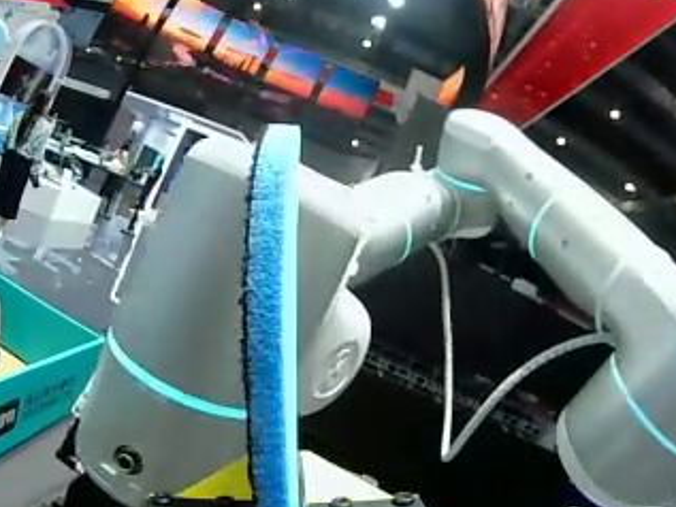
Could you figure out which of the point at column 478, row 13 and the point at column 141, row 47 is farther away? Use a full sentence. From the camera's viewpoint, the farther of the point at column 478, row 13 and the point at column 141, row 47 is the point at column 141, row 47.
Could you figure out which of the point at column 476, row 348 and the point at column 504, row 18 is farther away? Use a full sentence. From the camera's viewpoint, the farther of the point at column 476, row 348 and the point at column 504, row 18 is the point at column 504, row 18.
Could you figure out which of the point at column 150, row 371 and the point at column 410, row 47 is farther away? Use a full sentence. From the camera's viewpoint, the farther of the point at column 150, row 371 and the point at column 410, row 47 is the point at column 410, row 47.
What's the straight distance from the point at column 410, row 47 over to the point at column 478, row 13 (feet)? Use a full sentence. Taking depth into account, the point at column 410, row 47 and the point at column 478, row 13 are 4.7 feet apart.
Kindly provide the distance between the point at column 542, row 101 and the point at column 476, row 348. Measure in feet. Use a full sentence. The Euclidean distance from the point at column 542, row 101 to the point at column 476, row 348 measures 12.0 feet.
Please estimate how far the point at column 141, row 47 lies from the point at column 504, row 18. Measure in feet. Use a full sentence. The distance from the point at column 141, row 47 to the point at column 504, row 18 is 16.2 feet.
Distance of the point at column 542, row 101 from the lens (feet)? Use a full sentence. The photo places the point at column 542, row 101 at a depth of 15.5 feet.
